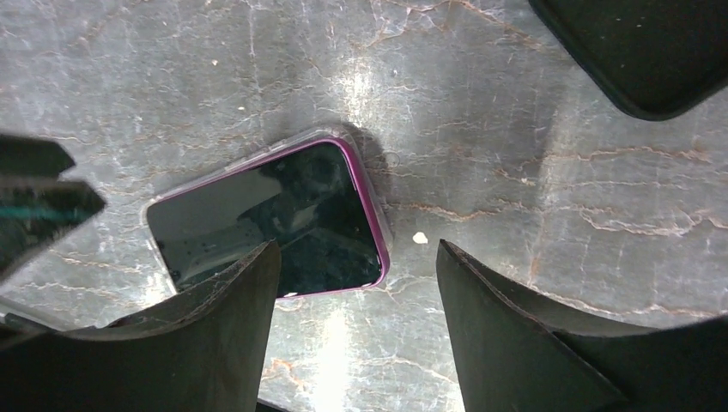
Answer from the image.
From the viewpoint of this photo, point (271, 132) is 0.19 m away.
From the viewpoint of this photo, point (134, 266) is 0.26 m away.
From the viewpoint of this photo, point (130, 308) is 0.27 m away.
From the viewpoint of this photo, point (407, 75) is 0.16 m away.
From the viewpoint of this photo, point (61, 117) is 0.23 m away.
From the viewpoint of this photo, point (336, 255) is 0.18 m away.
